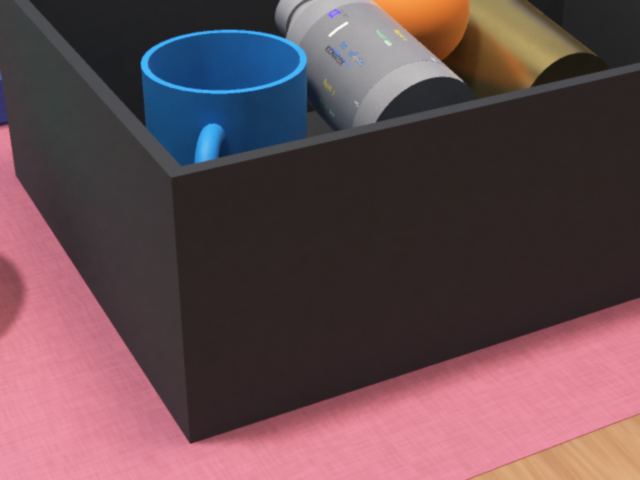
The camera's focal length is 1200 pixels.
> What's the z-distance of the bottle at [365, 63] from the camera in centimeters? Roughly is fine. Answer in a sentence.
The range from the camera to the bottle at [365, 63] is 55 centimeters.
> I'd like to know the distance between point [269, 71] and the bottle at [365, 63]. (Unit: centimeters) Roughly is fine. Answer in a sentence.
Point [269, 71] and the bottle at [365, 63] sit about 6 centimeters from each other.
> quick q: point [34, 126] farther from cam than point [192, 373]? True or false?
true
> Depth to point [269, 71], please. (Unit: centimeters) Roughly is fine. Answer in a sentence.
Judging by eye, point [269, 71] is 58 centimeters from the camera.
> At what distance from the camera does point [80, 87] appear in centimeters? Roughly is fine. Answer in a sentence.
From the viewpoint of this photo, point [80, 87] is 50 centimeters away.
